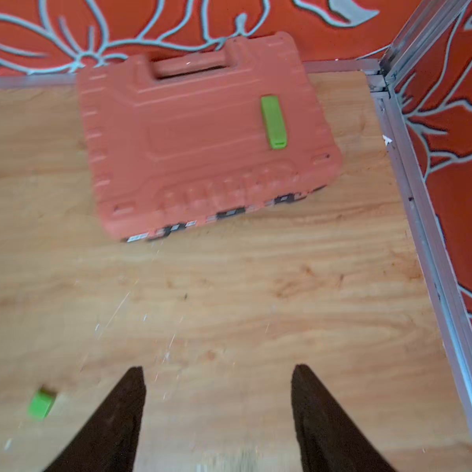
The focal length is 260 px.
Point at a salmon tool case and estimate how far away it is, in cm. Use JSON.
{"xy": [209, 140], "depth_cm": 28.5}
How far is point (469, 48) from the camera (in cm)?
31.8
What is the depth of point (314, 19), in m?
0.35
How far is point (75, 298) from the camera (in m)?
0.29
